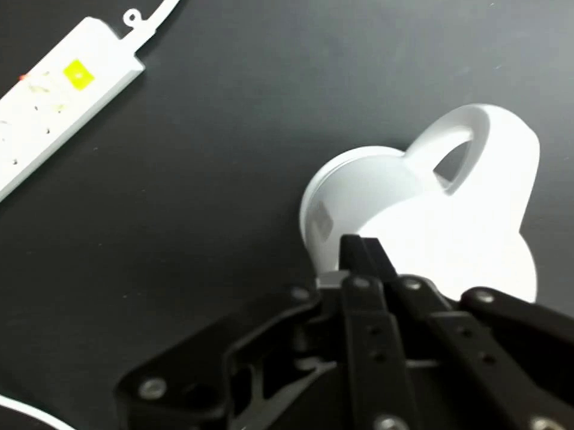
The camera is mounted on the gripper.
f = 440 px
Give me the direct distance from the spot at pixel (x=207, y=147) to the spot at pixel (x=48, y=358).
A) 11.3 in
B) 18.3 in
A)
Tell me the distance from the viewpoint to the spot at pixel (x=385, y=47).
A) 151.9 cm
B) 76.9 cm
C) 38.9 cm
C)
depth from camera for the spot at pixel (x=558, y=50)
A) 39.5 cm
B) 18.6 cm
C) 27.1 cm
A)
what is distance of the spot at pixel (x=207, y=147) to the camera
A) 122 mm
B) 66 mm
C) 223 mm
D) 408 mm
D)
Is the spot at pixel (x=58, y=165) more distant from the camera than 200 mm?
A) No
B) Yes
B)
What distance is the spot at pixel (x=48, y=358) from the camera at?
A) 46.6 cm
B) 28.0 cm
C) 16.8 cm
A)
